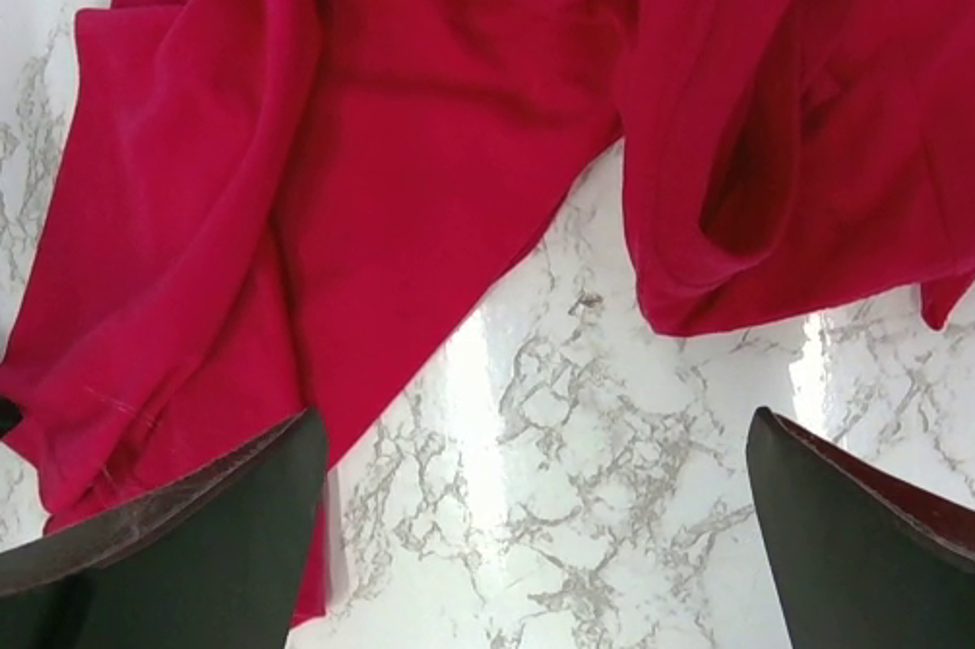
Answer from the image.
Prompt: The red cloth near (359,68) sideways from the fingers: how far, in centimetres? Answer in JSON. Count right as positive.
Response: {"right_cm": -5.9}

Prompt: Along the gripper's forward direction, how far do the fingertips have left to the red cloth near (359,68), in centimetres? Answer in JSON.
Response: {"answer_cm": 15.4}

